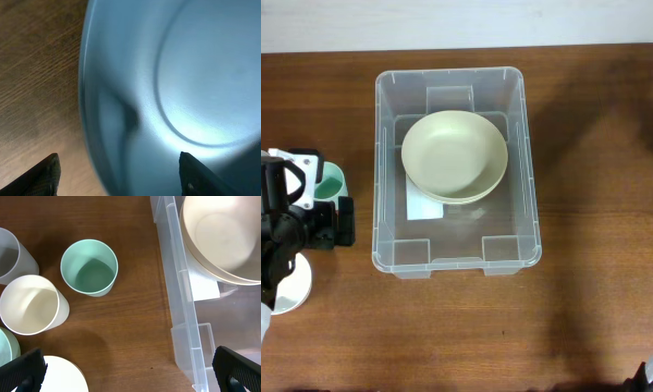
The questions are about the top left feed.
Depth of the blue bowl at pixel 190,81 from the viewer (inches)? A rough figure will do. It's roughly 5 inches from the lens.
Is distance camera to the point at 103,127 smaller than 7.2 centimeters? No.
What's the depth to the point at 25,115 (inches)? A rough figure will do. Its depth is about 4 inches.
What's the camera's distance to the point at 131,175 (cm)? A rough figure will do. Somewhere near 13 centimeters.
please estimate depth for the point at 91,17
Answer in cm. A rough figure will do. I'd estimate 9 centimeters.
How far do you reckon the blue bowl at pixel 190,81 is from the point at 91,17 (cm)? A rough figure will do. Close to 7 centimeters.
